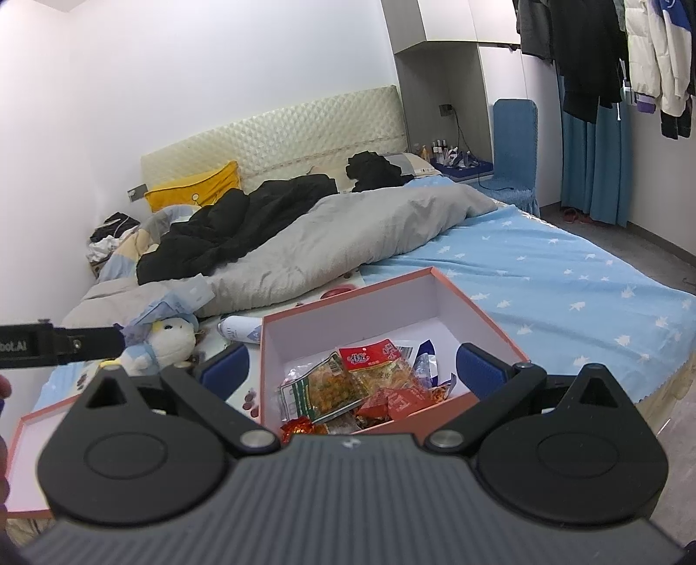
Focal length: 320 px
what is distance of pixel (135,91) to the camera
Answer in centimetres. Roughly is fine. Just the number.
161
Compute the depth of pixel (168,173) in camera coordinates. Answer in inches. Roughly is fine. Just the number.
72
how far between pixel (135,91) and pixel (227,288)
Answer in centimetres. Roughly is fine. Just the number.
194
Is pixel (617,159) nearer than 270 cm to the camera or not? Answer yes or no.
yes
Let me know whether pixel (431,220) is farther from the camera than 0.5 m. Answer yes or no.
yes
